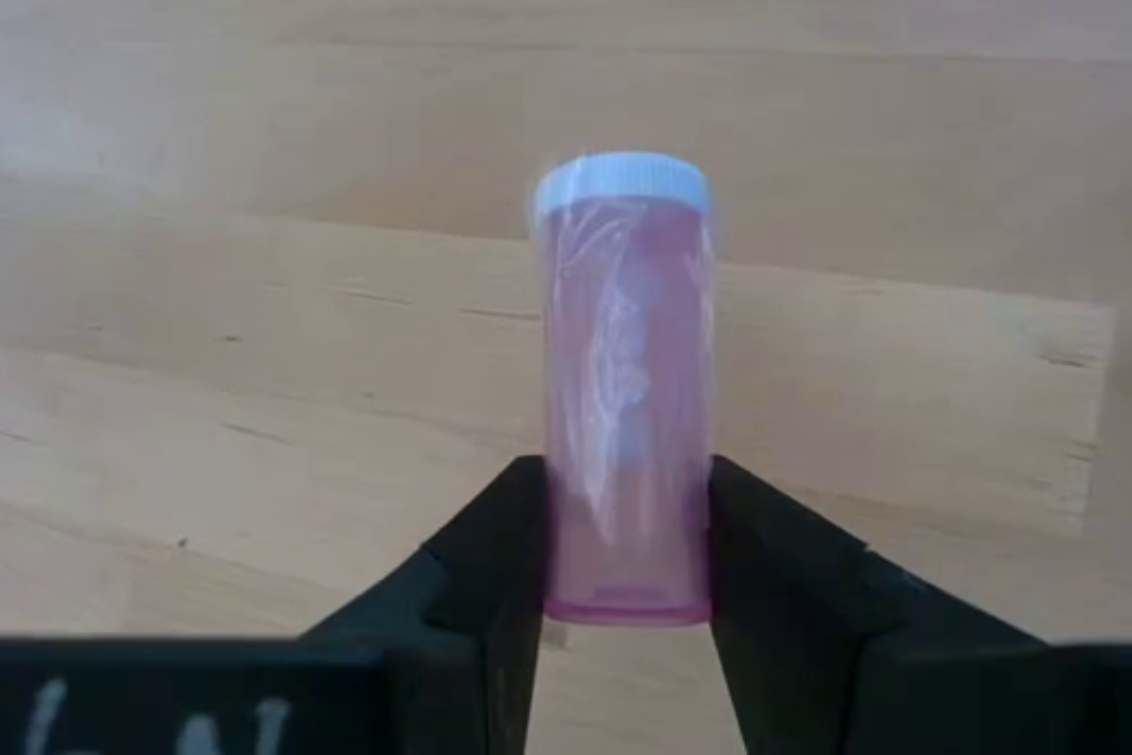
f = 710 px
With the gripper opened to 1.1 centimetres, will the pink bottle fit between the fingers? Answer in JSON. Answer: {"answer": false}
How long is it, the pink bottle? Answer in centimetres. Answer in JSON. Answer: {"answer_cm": 6.2}
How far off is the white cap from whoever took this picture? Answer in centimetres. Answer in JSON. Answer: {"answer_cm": 9.8}
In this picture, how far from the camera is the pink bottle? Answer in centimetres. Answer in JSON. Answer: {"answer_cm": 9.7}
